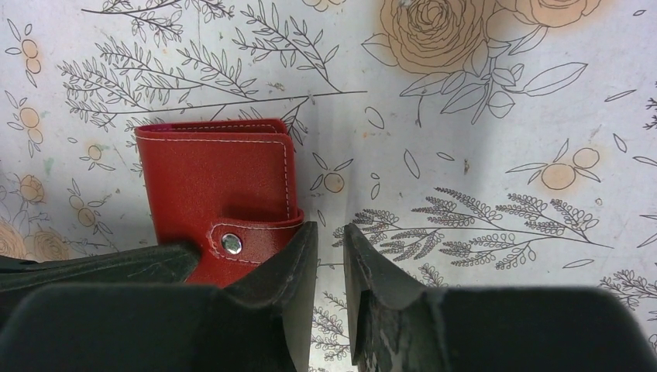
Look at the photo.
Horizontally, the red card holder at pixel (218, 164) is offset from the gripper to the left.
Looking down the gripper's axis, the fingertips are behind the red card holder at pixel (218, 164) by 17 mm.
